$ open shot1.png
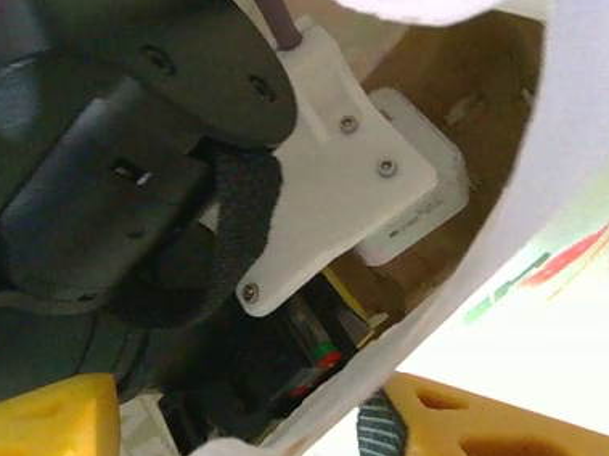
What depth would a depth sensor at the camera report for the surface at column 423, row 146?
0.197 m or so.
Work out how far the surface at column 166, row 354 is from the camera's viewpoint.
Depth: 0.181 m.
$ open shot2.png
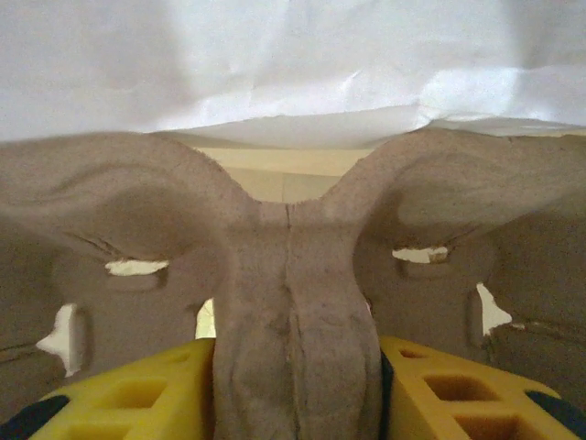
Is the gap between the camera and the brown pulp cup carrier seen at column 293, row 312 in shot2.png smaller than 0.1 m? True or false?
True
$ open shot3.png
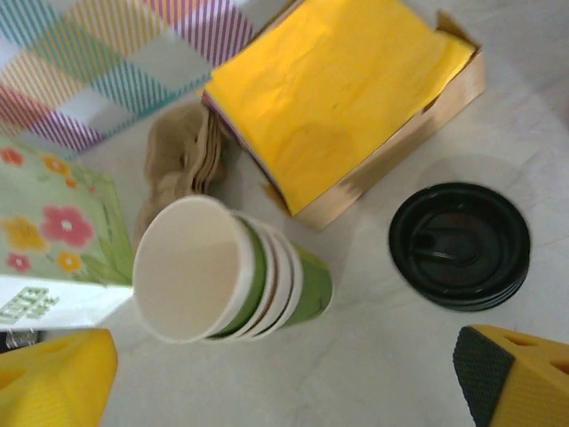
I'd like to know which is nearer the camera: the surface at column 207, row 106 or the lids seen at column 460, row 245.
Should be the lids seen at column 460, row 245.
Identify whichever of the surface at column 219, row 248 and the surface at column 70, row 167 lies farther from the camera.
The surface at column 70, row 167 sits farther back.
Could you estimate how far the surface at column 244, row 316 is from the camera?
Close to 0.212 m.
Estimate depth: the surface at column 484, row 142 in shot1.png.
About 0.307 m.
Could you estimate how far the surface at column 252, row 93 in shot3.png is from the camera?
Roughly 0.382 m.
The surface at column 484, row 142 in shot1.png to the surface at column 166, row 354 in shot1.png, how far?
Close to 0.192 m.
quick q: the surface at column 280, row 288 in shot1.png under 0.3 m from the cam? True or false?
True
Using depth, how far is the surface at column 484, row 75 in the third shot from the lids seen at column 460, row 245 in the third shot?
Close to 0.149 m.
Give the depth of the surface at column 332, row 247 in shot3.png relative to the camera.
The surface at column 332, row 247 in shot3.png sits about 0.351 m away.
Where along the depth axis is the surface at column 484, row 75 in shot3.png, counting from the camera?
About 0.291 m.
